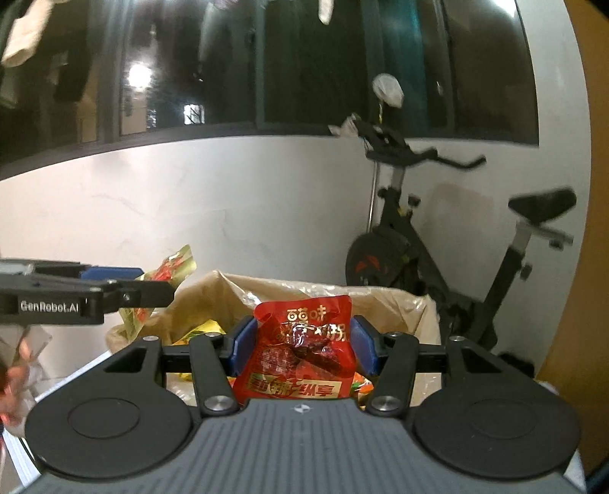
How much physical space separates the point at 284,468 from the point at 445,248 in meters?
1.383

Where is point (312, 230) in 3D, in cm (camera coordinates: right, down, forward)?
(5.1, -11.6, 141.9)

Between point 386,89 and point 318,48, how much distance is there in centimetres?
46.4

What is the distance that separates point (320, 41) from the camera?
1329mm

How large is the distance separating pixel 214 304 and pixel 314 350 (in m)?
0.274

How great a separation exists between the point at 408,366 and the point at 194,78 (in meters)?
1.467

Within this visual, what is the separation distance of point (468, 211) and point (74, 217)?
1.660 m

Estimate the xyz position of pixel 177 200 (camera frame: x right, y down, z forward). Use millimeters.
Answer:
(-511, -218, 1075)

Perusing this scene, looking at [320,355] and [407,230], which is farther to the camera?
[407,230]

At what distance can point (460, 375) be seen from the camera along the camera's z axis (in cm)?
6.3

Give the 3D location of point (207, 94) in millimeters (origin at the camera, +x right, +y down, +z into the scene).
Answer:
(-458, -769, 1163)

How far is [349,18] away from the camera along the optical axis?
1.355 m

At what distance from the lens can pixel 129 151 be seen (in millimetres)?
931

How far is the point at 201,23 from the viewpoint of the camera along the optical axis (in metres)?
1.029

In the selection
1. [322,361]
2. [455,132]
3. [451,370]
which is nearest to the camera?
[451,370]

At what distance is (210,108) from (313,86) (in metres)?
0.586

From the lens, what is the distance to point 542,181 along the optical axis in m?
0.746

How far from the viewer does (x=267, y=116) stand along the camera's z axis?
4.268ft

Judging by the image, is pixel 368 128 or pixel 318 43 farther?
pixel 318 43

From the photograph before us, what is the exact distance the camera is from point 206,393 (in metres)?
0.061

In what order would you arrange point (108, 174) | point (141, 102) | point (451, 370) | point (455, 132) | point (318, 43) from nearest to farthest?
point (451, 370), point (108, 174), point (141, 102), point (455, 132), point (318, 43)

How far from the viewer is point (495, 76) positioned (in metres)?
0.852
